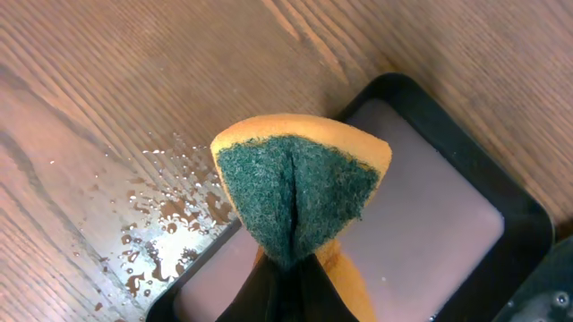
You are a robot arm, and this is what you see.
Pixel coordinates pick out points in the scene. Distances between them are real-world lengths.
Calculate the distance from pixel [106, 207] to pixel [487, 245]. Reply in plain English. roughly 323 mm
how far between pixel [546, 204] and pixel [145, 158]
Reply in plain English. It's about 355 mm.
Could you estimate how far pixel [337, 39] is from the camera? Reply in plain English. 260 mm.
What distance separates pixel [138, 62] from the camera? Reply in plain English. The camera is 246 mm from pixel [138, 62].
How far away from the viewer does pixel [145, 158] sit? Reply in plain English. About 240 mm from the camera.
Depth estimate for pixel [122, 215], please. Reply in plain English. I'd estimate 236 mm.
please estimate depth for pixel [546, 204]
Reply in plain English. Roughly 261 mm.
